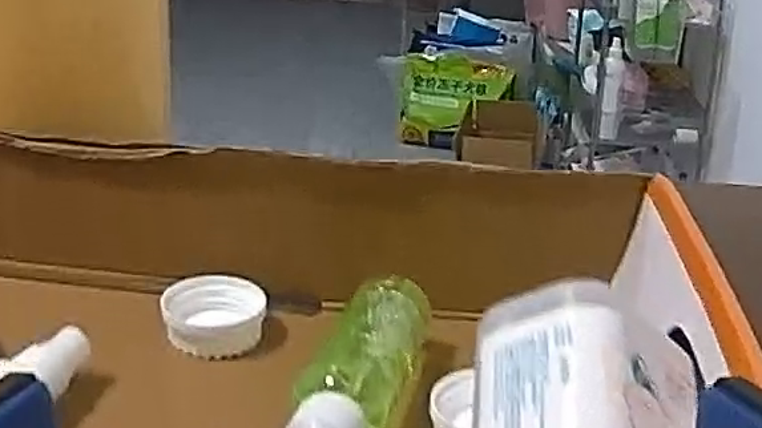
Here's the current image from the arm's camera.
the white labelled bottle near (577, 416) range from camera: 21.1 centimetres
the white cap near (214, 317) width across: 4.1 centimetres
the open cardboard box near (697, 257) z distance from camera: 31.5 centimetres
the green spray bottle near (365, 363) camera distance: 31.8 centimetres
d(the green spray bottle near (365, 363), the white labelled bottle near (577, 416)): 11.8 centimetres
